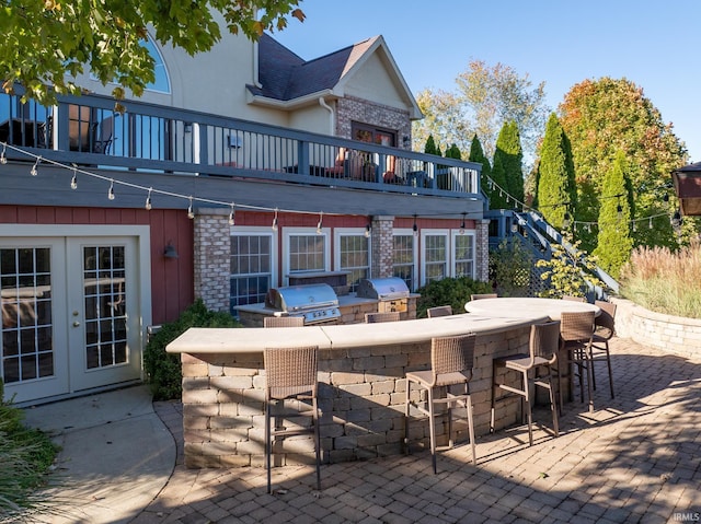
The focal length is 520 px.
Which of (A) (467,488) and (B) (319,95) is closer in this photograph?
(A) (467,488)

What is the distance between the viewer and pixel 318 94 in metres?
14.0

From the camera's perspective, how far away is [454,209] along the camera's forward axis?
14.5m

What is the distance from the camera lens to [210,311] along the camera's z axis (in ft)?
27.7

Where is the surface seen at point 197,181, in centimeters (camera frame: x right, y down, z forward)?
(-258, -137, 873)

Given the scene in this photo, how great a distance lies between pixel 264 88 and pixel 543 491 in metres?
12.9

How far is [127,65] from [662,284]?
442 inches

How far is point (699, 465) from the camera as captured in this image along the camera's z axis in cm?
523

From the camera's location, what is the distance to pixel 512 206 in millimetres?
20500

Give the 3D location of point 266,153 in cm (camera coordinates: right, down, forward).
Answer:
(-213, -276, 1318)

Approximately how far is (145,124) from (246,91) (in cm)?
386

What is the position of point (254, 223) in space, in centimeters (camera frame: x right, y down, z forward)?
(-183, -73, 987)

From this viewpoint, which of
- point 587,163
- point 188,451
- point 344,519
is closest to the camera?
point 344,519

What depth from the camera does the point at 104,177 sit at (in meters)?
7.38

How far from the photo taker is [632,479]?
4.91 m

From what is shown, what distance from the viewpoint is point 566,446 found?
570 cm

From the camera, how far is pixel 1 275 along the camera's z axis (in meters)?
6.82

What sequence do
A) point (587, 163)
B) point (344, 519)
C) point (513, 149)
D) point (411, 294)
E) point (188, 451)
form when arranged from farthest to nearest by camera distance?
point (587, 163) > point (513, 149) > point (411, 294) > point (188, 451) > point (344, 519)

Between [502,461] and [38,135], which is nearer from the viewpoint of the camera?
[502,461]

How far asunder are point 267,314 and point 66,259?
312 centimetres

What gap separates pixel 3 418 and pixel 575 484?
226 inches

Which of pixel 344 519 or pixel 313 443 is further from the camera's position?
pixel 313 443

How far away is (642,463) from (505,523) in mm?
2078
